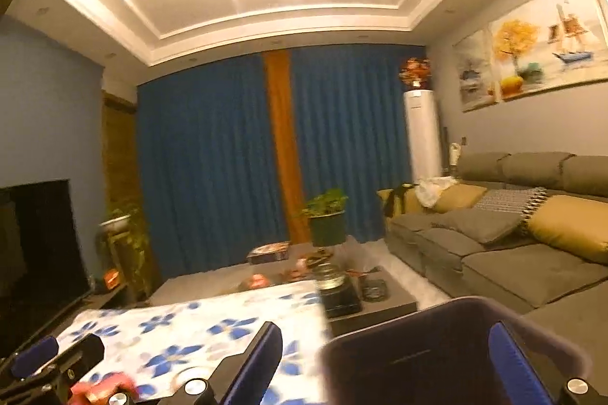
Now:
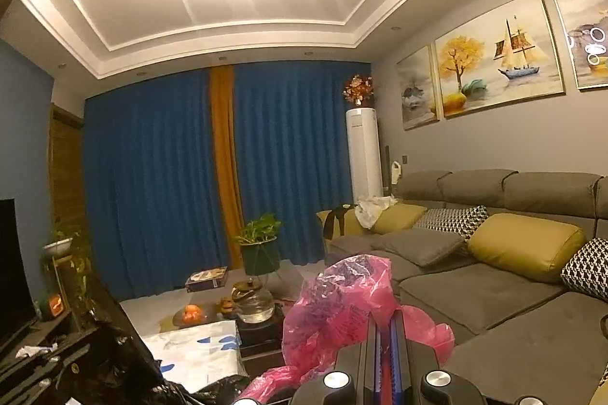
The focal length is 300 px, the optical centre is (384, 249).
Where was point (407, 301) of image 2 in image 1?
[470, 275]
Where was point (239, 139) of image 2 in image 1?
[298, 120]
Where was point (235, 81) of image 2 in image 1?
[291, 65]
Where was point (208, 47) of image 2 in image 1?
[261, 32]
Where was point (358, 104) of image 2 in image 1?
[416, 86]
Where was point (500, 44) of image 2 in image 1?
[553, 28]
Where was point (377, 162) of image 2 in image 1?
[436, 143]
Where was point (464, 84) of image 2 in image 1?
[520, 67]
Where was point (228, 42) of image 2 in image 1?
[281, 27]
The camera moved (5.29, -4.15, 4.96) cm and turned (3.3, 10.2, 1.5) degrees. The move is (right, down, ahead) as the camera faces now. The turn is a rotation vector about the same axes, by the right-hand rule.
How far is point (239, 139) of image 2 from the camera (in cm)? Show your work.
In image 1: (298, 120)
Lens distortion: too large to triangulate
Depth by eye ≈ 285.1 cm
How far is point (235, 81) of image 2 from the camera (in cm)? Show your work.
In image 1: (291, 65)
Lens distortion: too large to triangulate
Depth by eye ≈ 266.6 cm
